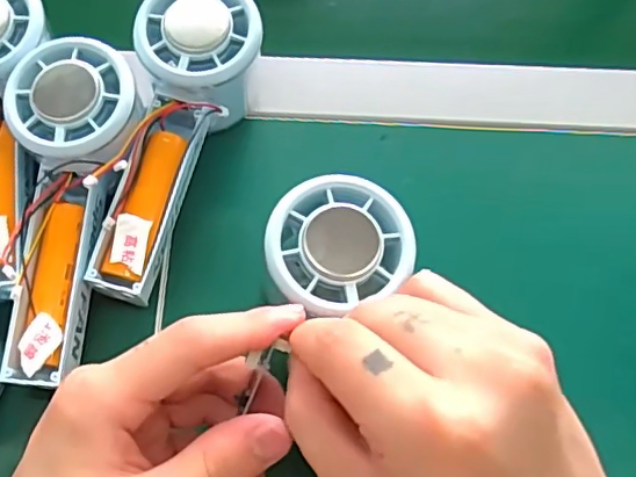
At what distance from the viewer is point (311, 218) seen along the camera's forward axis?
0.832 feet

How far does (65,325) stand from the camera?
26.0 cm

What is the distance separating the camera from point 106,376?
0.21m

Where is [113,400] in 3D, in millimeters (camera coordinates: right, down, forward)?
(-70, 54, 208)

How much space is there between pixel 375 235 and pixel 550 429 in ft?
0.32

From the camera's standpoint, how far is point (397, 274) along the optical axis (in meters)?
0.26

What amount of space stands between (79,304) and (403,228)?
5.51 inches

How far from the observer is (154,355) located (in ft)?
0.71

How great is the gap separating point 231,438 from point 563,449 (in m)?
0.10

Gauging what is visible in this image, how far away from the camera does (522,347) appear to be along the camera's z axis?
198 mm

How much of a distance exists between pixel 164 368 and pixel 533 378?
114 mm

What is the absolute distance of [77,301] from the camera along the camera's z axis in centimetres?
26.7

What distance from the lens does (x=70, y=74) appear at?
266 mm

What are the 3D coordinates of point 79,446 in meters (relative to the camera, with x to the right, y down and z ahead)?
(-0.079, 0.068, 0.202)

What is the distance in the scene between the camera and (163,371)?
215 mm

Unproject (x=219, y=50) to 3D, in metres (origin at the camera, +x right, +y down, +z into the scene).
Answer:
(-0.046, -0.085, 0.286)
